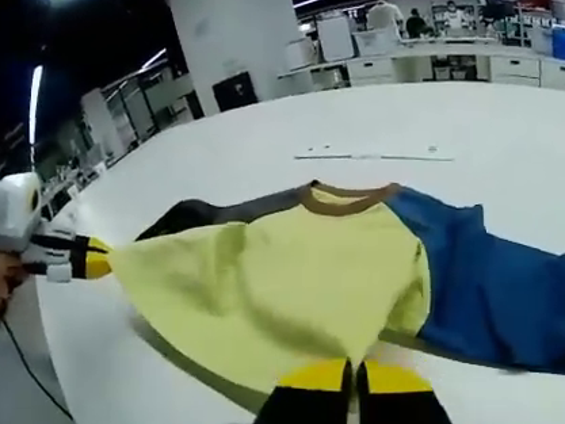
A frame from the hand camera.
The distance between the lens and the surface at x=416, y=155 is 415 millimeters.
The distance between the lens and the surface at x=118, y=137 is 5381 millimeters.
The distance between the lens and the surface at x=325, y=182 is 430 millimeters.
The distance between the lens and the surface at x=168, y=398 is 208 millimeters.
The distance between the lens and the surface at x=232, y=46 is 2555 millimeters.
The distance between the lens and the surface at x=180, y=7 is 2582 millimeters.
